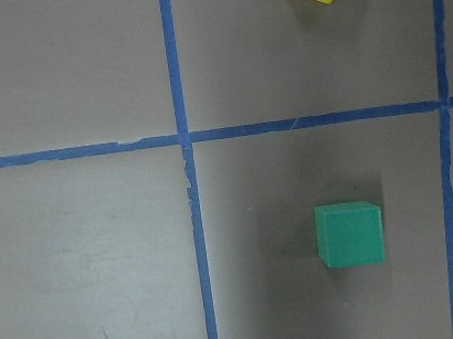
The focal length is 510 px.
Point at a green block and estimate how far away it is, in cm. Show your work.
Pixel: (349, 233)
Opposite edges: (316, 238), (382, 231)
Size in the image = √((382 - 316)² + (238 - 231)²) = 66 px
Real size ≈ 5.8 cm
Distance from the camera = focal length × real size / size in the image = 510 × 5.8 / 66 = 44.8 cm
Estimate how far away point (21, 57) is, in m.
0.47
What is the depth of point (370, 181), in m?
0.48
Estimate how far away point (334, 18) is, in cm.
46.2
